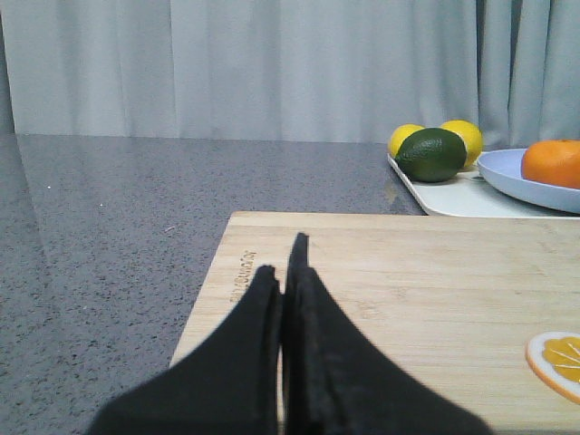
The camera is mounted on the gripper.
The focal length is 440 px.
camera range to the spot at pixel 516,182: 45.6 cm
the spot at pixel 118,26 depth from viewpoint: 71.5 cm
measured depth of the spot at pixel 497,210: 46.7 cm
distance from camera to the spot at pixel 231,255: 33.1 cm
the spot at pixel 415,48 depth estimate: 72.3 cm
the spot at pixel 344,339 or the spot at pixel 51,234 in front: The spot at pixel 344,339
